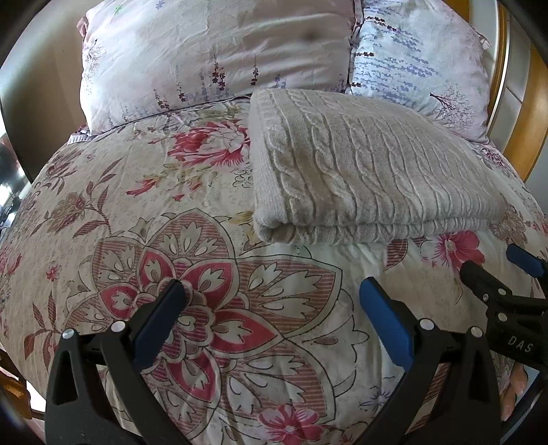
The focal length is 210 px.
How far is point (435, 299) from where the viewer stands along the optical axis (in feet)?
0.327

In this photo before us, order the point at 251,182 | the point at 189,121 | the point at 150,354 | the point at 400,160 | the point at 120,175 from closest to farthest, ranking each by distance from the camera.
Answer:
the point at 150,354, the point at 400,160, the point at 251,182, the point at 120,175, the point at 189,121

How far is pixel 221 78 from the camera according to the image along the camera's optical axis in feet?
0.841

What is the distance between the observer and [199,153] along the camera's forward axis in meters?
0.202

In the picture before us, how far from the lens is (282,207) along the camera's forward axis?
0.103m

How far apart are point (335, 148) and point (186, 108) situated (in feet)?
0.921

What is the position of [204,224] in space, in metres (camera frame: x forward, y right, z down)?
(0.141, -0.047, 0.001)

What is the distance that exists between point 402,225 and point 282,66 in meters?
0.288

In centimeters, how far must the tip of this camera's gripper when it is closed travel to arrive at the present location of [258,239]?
2.6

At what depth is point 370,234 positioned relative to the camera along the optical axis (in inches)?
4.88

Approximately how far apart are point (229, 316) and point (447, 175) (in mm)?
193

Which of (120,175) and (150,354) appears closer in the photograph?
(150,354)

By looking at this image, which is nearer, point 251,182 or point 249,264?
point 249,264

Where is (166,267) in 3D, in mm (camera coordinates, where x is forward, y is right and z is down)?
(120, -68, 28)

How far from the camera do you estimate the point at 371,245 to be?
130 mm

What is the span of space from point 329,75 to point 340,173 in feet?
0.884

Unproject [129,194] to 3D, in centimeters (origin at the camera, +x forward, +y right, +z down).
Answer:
(16.7, -13.7, -2.8)

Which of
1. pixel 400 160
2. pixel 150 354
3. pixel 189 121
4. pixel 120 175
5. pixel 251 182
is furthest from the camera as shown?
pixel 189 121

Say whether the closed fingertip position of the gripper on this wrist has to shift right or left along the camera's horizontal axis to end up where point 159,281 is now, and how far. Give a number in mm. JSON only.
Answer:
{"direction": "left", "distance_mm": 71}

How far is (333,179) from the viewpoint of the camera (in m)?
0.121

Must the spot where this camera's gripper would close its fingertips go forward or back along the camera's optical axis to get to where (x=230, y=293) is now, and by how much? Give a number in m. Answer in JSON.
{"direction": "back", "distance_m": 0.021}

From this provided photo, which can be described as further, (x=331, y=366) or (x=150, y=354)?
(x=331, y=366)

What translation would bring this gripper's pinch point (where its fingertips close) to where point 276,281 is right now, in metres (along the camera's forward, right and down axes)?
(-0.016, 0.002, -0.002)

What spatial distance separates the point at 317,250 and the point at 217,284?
0.063m

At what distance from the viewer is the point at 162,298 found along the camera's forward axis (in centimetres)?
8.5

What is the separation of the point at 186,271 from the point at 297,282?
67 millimetres

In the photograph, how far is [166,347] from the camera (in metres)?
0.088
